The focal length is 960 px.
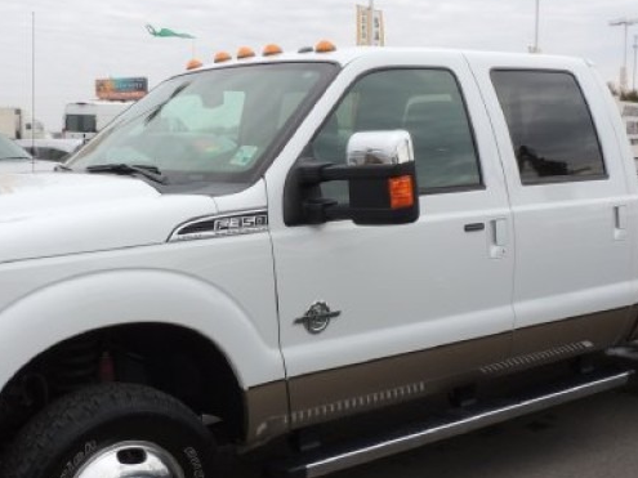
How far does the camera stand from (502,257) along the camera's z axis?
13.9 ft

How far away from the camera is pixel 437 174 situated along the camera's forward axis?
410 centimetres

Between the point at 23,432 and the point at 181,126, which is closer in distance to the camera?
the point at 23,432

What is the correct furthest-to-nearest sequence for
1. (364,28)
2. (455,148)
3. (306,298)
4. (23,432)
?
(364,28) > (455,148) > (306,298) > (23,432)

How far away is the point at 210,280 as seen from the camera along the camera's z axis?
3.30 meters

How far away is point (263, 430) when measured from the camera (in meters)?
3.54

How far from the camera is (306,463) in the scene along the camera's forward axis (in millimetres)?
3573

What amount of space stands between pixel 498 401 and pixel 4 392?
7.56 feet

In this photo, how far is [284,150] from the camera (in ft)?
11.8

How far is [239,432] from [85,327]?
0.83m

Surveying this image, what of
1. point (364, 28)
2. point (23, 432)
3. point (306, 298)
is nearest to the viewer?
point (23, 432)

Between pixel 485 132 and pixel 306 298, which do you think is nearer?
pixel 306 298

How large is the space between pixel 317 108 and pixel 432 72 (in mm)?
762

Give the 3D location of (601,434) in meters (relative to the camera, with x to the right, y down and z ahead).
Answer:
(1.53, 1.06, 5.22)

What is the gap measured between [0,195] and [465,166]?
77.5 inches

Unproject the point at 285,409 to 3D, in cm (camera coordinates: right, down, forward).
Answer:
(-13, 64, 356)

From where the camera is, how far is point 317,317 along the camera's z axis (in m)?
3.62

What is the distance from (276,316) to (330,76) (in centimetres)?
102

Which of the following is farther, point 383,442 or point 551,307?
point 551,307

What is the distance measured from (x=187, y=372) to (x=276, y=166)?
87 centimetres

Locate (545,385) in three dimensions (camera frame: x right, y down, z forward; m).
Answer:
(1.13, 0.73, 4.79)

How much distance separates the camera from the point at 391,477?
4.57m

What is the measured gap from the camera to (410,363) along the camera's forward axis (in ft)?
12.9
